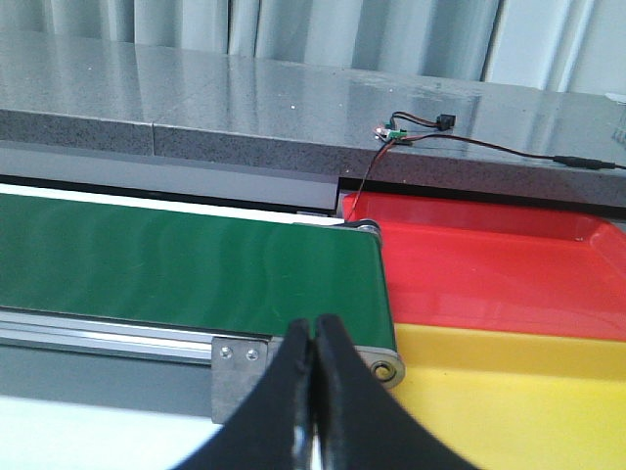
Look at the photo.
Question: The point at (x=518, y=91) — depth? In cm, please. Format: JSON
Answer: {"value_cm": 103.4}

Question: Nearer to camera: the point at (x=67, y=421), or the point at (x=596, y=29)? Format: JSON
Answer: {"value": "point at (x=67, y=421)"}

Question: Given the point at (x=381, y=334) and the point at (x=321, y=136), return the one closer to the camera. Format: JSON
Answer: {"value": "point at (x=381, y=334)"}

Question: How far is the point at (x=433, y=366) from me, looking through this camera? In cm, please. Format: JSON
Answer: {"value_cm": 37.2}

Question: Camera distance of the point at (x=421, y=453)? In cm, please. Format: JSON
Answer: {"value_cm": 6.3}

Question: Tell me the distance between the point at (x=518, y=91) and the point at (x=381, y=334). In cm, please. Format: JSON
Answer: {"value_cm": 90.8}

